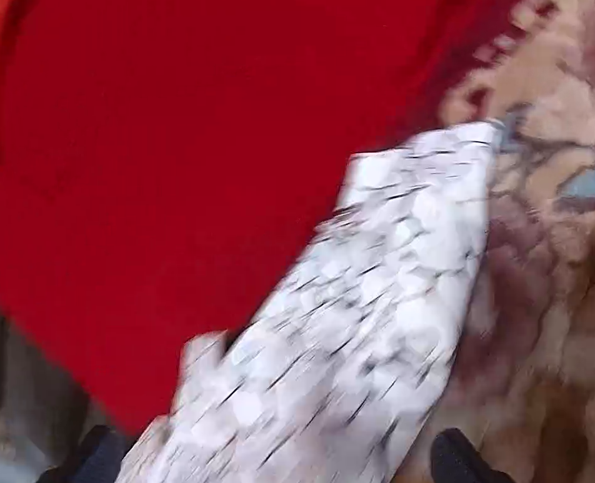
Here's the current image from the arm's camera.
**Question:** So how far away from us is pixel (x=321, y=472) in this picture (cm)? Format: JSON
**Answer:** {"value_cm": 13.7}

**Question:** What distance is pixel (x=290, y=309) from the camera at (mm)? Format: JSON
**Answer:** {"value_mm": 260}

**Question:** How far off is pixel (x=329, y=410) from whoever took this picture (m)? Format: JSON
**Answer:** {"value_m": 0.161}

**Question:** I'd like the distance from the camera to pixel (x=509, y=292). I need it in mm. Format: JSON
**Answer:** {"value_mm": 166}

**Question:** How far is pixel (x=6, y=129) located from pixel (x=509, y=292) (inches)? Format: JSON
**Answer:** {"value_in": 26.0}

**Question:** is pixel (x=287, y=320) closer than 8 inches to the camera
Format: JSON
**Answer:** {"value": false}

